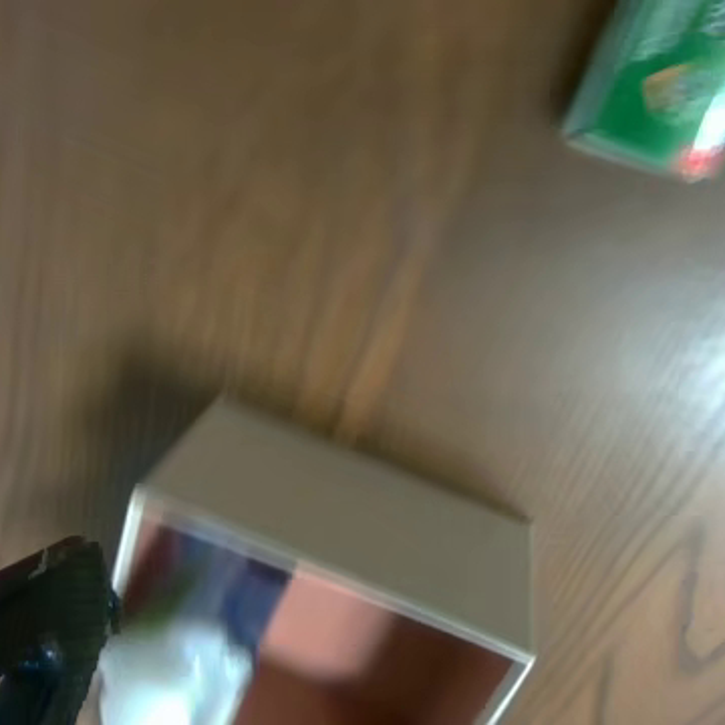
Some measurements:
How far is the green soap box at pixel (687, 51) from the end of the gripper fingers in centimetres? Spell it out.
twenty-two centimetres
